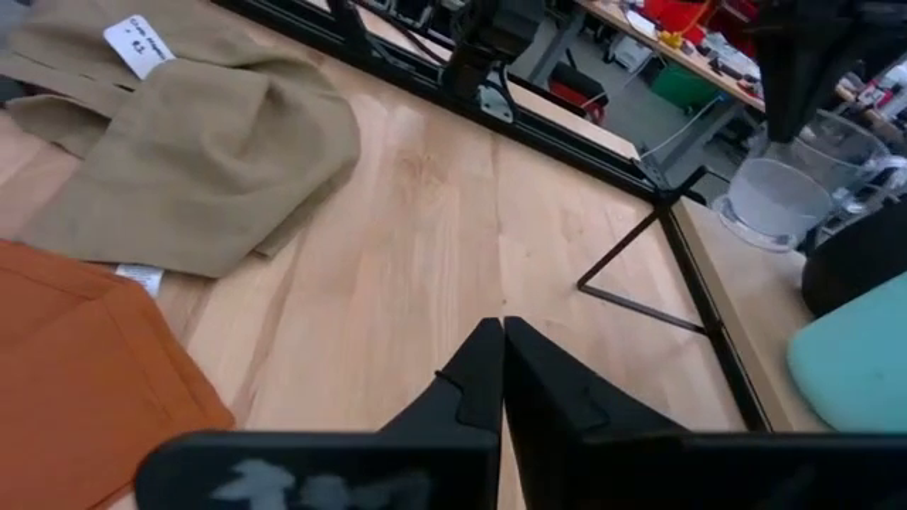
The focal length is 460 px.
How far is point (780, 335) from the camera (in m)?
0.328
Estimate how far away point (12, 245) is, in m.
0.266
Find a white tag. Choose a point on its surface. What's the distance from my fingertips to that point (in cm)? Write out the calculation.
Where the fingertips would meet: pixel (499, 334), depth ≈ 10.9 cm
White tag: pixel (131, 36), depth ≈ 38.6 cm
Forward = object depth - fingertip depth = 38.6 - 10.9 = 27.7 cm
Right of the fingertips ≈ -28.8 cm
Down from the fingertips ≈ -20.7 cm
Distance = √(forward² + right² + down²) = √(27.7² + (-28.8)² + (-20.7)²) = 45.0 cm
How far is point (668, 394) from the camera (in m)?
0.461
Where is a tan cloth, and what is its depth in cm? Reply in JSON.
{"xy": [224, 149], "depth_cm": 36.0}
